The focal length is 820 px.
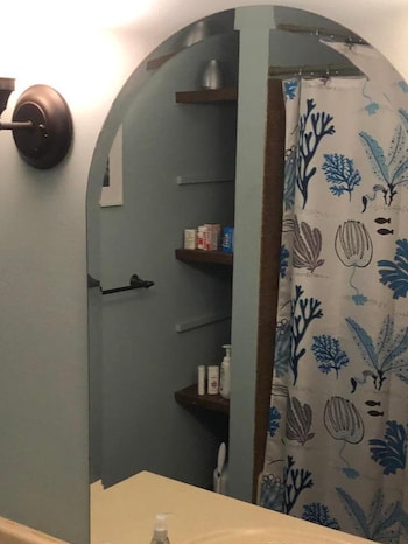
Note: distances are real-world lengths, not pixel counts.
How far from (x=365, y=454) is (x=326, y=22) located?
593 mm

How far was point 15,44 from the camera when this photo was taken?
1.32m

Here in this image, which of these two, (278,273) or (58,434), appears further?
(58,434)

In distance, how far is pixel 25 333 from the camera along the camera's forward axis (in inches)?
58.1

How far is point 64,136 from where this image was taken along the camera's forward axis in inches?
52.8

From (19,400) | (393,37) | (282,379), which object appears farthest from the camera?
(19,400)

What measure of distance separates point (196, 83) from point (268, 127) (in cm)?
14

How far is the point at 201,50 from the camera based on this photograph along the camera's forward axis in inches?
49.1

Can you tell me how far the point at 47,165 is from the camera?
137 cm

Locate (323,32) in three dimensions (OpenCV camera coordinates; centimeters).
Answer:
(16, -31, 113)

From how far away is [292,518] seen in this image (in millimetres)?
1241

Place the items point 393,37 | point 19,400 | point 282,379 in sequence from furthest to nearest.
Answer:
1. point 19,400
2. point 282,379
3. point 393,37

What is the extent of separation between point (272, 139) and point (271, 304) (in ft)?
0.80

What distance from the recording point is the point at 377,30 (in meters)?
1.08

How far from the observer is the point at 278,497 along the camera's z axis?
1260 mm

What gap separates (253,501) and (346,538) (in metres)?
0.17

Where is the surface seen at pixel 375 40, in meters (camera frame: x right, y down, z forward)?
(0.22, -0.29, 1.08)

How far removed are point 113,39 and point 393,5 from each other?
0.44 meters

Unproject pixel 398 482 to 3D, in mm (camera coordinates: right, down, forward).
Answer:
(271, 293, 1126)

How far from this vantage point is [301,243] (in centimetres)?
121

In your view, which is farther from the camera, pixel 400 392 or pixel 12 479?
pixel 12 479

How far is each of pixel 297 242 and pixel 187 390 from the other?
33 cm

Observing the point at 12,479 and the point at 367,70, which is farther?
the point at 12,479
